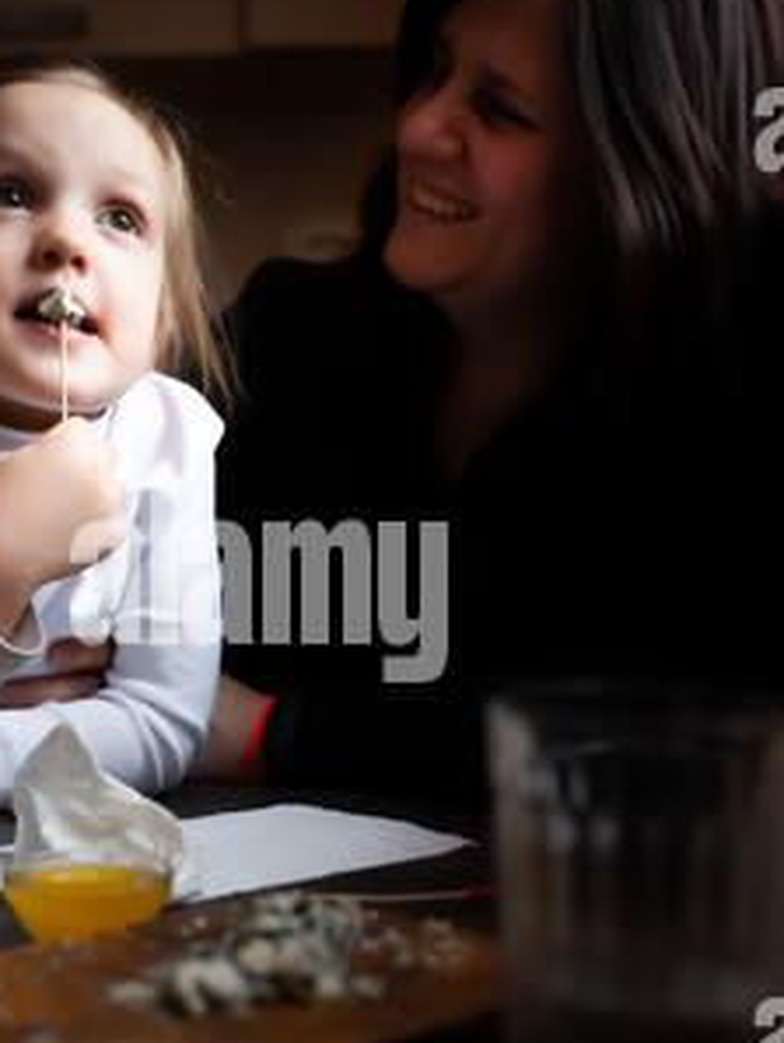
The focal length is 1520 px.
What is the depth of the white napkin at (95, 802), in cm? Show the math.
Endpoints: (11, 851), (186, 851)
Real size ≈ 9.5 cm
Apparent size = 186 − 11 = 175 px
Depth = focal length × real size / apparent size = 1520 × 9.5 / 175 = 82.5 cm
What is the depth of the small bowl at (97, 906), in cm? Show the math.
Endpoints: (3, 895), (171, 895)
Real size ≈ 7.9 cm
Apparent size = 171 − 3 = 168 px
Depth = focal length × real size / apparent size = 1520 × 7.9 / 168 = 71.5 cm
